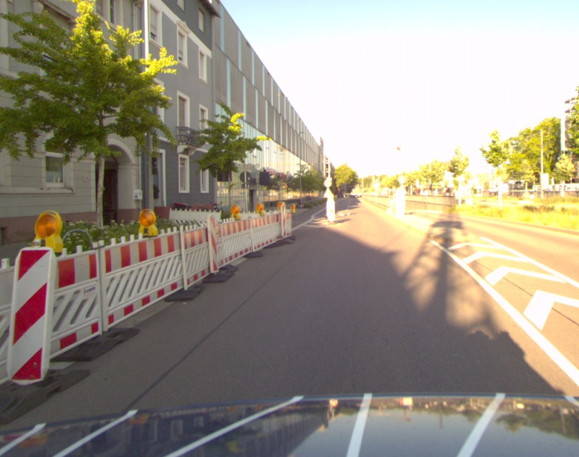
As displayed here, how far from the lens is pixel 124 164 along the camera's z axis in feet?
65.5

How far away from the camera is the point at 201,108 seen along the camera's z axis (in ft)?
91.4

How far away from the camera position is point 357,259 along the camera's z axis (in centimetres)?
1008

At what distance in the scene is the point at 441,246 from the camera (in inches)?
448

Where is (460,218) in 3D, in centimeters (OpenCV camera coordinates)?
(1077, -55, 2282)

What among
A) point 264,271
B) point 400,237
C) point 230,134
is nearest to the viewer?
point 264,271

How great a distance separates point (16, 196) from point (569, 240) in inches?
679

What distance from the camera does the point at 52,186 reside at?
15.6m

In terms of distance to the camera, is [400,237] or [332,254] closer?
[332,254]

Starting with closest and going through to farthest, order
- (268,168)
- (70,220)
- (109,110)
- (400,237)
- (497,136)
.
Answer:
(109,110) → (400,237) → (70,220) → (497,136) → (268,168)

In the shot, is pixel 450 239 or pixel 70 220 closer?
pixel 450 239

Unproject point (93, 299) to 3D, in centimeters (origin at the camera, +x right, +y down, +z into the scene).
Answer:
(-198, 73, 475)

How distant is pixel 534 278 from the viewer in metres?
6.57

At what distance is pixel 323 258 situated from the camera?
10.5m

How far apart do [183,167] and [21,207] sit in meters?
12.3

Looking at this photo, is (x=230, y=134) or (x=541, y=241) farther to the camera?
(x=230, y=134)

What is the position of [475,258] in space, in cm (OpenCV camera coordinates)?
(457, 76, 895)

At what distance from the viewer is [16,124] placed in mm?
9849

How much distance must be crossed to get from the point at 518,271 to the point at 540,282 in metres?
1.04

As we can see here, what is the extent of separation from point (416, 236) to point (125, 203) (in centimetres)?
1362

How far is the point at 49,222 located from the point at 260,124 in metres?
32.4

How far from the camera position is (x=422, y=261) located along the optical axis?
902cm

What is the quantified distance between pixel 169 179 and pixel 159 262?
727 inches
